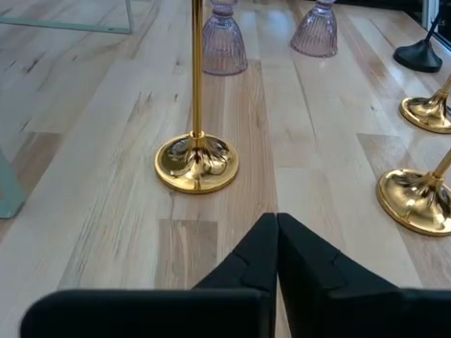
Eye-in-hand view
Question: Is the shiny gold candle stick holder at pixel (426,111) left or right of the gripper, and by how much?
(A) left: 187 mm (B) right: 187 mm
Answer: B

